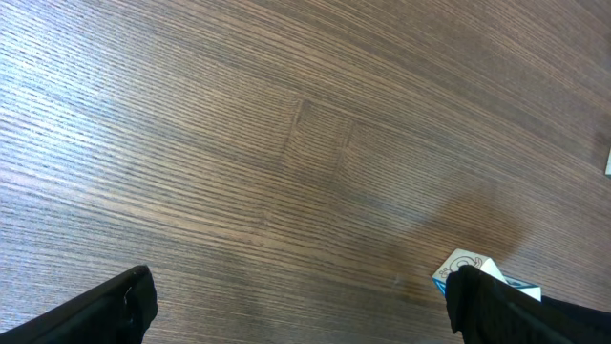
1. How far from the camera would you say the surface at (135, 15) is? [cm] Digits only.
16.8
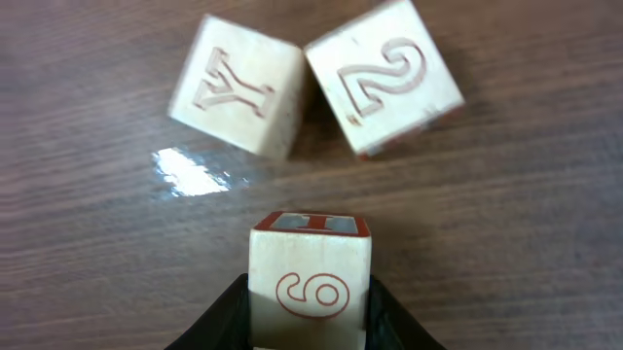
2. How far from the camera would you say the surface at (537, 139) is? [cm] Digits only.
9.9
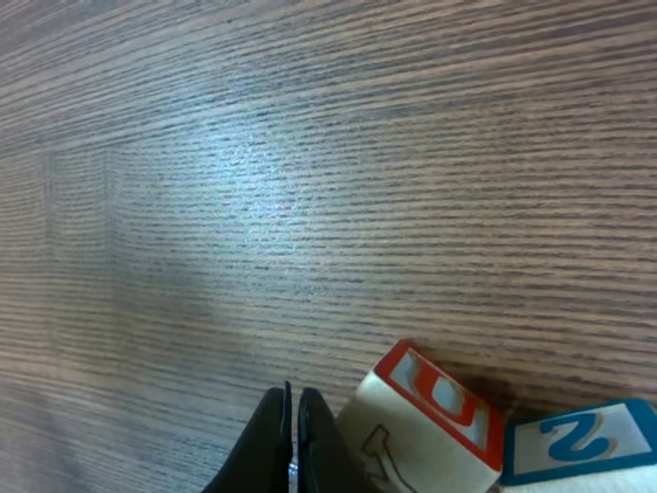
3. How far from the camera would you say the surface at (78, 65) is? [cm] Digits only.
16.2
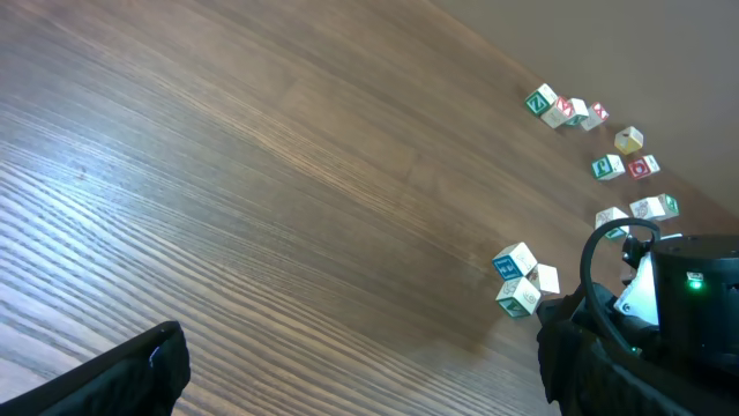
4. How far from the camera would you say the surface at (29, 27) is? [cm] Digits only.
31.8
